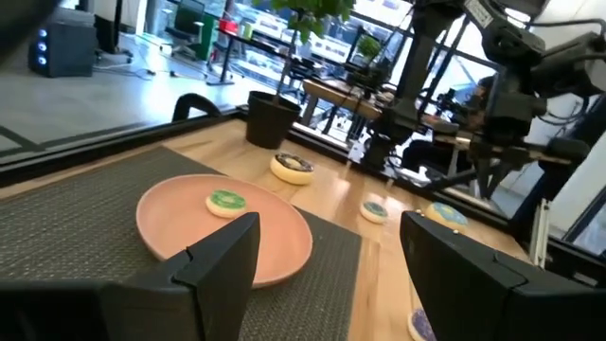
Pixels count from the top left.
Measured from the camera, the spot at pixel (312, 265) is 36.7 cm away.
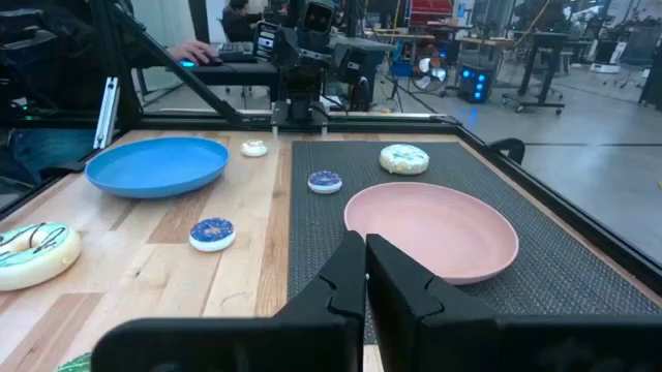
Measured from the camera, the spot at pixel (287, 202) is 47.0 cm away.
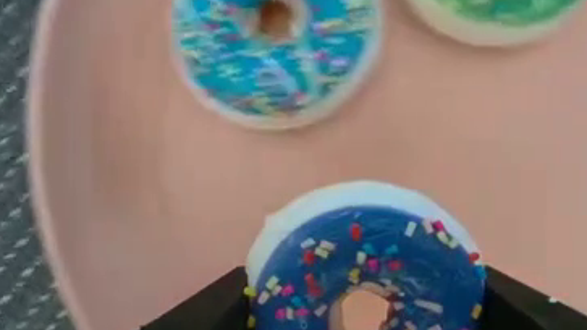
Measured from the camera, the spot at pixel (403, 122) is 13.3 cm away.
